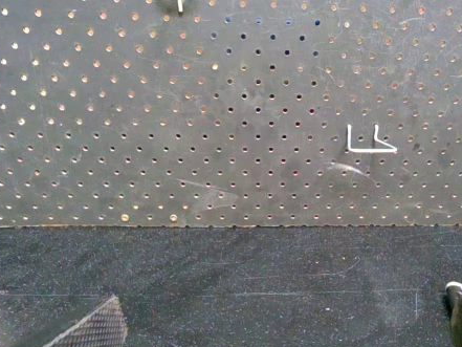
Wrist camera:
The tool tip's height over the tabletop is 154 mm.
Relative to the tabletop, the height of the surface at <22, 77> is 161 mm.
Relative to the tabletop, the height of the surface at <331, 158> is 84 mm.
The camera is 234 mm above the tabletop.
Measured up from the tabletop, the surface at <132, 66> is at 172 mm.
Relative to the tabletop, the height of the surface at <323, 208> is 24 mm.
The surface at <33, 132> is 110 mm above the tabletop.
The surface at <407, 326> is 0 mm above the tabletop.
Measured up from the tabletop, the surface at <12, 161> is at 80 mm.
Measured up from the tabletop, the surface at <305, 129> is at 115 mm.
